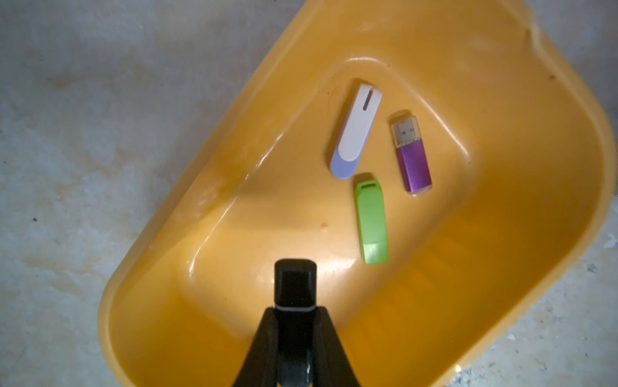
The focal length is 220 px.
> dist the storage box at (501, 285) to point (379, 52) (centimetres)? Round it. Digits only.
14
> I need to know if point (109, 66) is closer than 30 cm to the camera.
Yes.
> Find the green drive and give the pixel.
(370, 221)
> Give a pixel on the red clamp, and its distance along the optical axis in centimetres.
Red clamp not visible.
